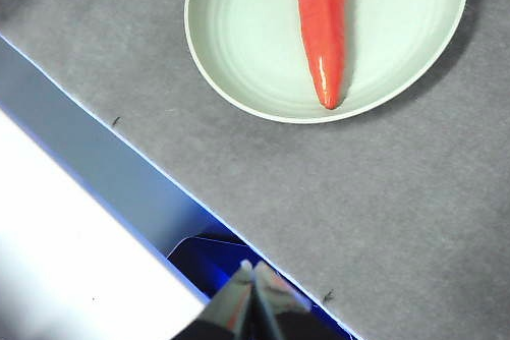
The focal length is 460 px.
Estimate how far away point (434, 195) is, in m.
0.298
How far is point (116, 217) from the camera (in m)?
0.381
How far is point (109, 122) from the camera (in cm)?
37.8
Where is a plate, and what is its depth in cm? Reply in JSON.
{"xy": [399, 38], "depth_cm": 32.4}
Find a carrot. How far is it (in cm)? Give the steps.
Pixel: (320, 16)
Edges: (301, 28), (343, 25)
Span in the image = sqrt((343 - 301)^2 + (28 - 25)^2) = 42 px
True span ≈ 3.0 cm
Distance from the camera = focal length * true span / span in the image = 460 * 3.0 / 42 = 32.9 cm
